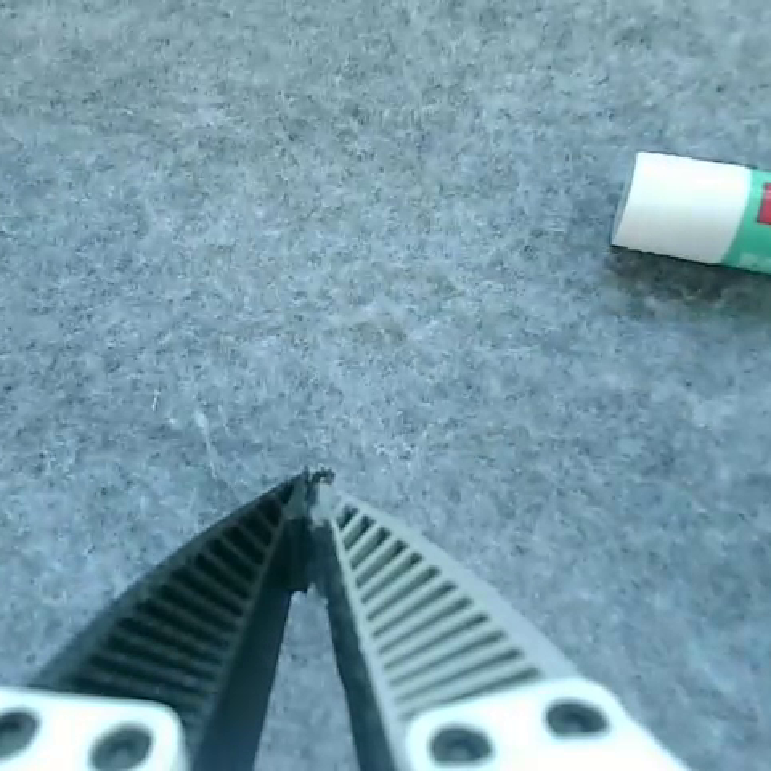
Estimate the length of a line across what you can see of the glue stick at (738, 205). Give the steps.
True size ~ 2.1 cm
Opposite edges: (728, 265), (745, 167)
Size in the image = sqrt((745 - 728)**2 + (265 - 167)**2) = 99 px
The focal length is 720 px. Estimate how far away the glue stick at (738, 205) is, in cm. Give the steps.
Distance = focal length * true size / size in the image = 720 * 2.1 / 99 = 15.3 cm
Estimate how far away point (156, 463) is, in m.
0.165
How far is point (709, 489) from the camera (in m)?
0.148
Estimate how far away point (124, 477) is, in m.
0.165
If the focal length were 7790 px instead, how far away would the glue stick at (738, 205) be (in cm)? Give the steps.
Distance = focal length * true size / size in the image = 7790 * 2.1 / 99 = 165.2 cm
